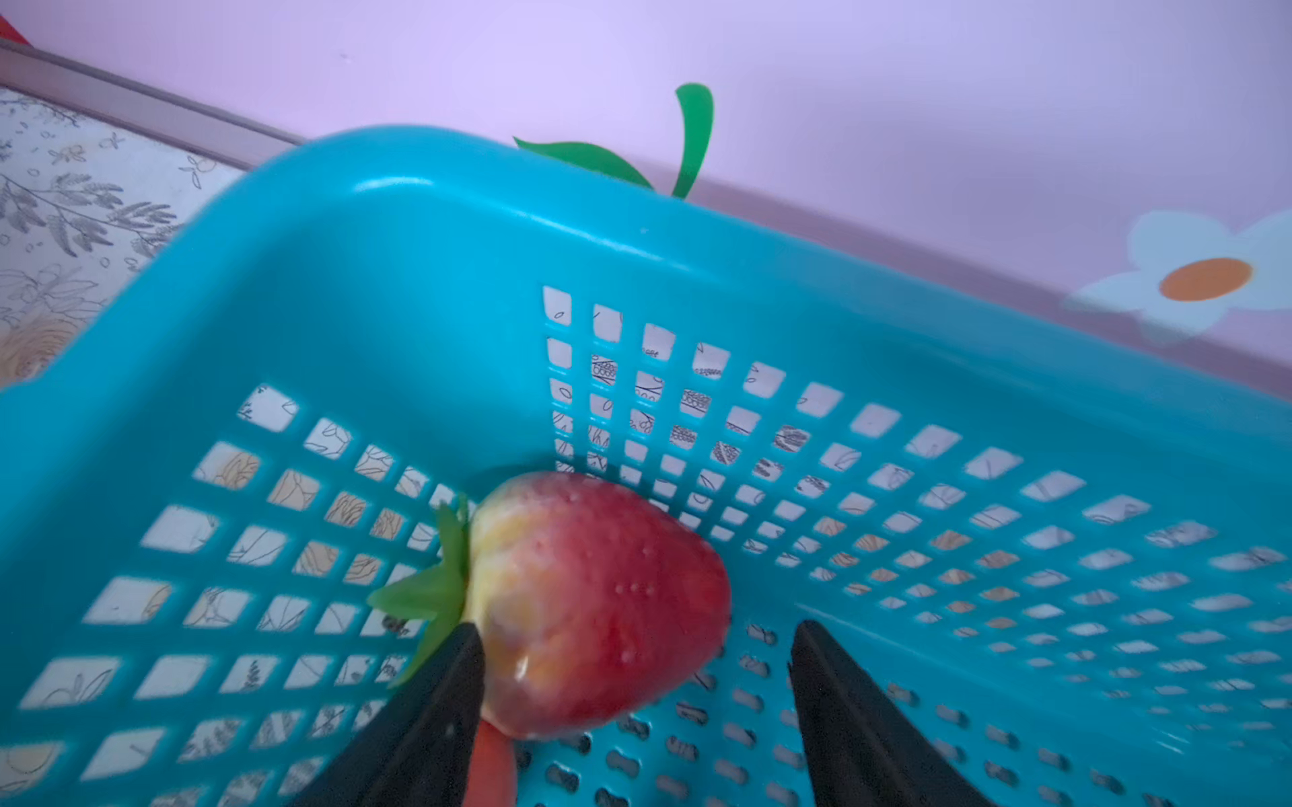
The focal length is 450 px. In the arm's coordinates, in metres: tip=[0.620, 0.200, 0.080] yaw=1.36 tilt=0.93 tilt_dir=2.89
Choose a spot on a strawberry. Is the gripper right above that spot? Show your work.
Strawberry: at (589, 590)
Going straight down, the gripper lands at: (632, 649)
Offset right in the image: about -0.010 m
Offset up in the image: about 0.011 m
Image right, in the arm's axes = (cos(yaw), sin(yaw)) = (cos(1.36), sin(1.36)) = (0.209, 0.978)
Image up, in the arm's axes = (-sin(yaw), cos(yaw)) = (-0.978, 0.209)
Move = offset right * image right + offset up * image up = -0.010 * (0.209, 0.978) + 0.011 * (-0.978, 0.209) = (-0.013, -0.007) m
Target = tip + move = (0.620, 0.200) + (-0.013, -0.007) = (0.607, 0.193) m
Distance to move = sqrt((-0.013)^2 + (-0.007)^2) = 0.015 m
Lined up (within 0.02 m)? 0.015 < 0.02, so yes
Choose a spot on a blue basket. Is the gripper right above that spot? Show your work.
Blue basket: at (953, 480)
Going straight down, the gripper lands at: (632, 649)
Offset right in the image: about 0.062 m
Offset up in the image: about 0.027 m
Image right, in the arm's axes = (cos(yaw), sin(yaw)) = (cos(1.36), sin(1.36)) = (0.209, 0.978)
Image up, in the arm's axes = (-sin(yaw), cos(yaw)) = (-0.978, 0.209)
Move = offset right * image right + offset up * image up = 0.062 * (0.209, 0.978) + 0.027 * (-0.978, 0.209) = (-0.013, 0.066) m
Target = tip + move = (0.620, 0.200) + (-0.013, 0.066) = (0.607, 0.266) m
Distance to move = sqrt((-0.013)^2 + 0.066^2) = 0.067 m
Lined up (within 0.02 m)? 0.067 >= 0.02, so no
